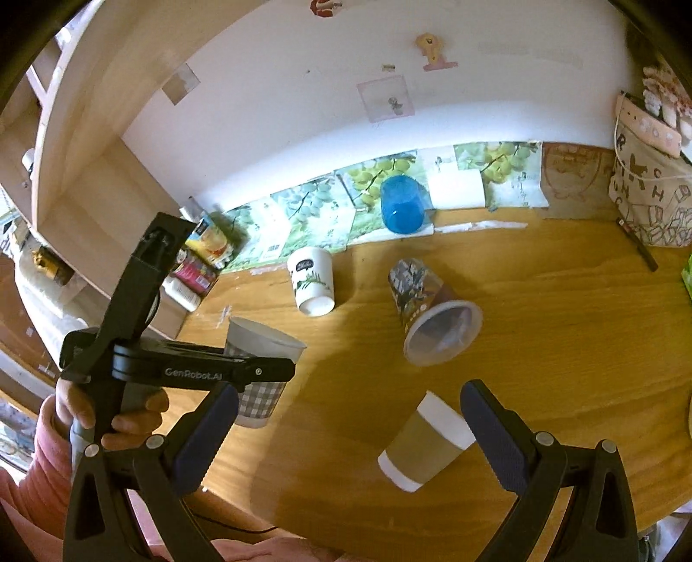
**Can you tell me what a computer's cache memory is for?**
It keeps frequently used data close to the processor so it can be reached faster.

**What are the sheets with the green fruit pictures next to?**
They are next to the white wall, along the back edge of the table.

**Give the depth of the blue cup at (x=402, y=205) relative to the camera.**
15.0 in

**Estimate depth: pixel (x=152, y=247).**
4.8 in

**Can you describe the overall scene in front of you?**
I see a wooden table against a white wall, with several cups spread across it. A person's hand is holding a black device on the left, and there are shelves and containers beyond it.

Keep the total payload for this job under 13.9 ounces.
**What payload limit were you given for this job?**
Under 13.9 ounces.

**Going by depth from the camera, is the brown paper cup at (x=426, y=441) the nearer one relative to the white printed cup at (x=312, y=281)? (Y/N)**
Y

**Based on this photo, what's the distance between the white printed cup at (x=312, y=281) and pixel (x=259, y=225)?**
12.2 in

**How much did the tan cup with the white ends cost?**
I can't tell its price from a photo.

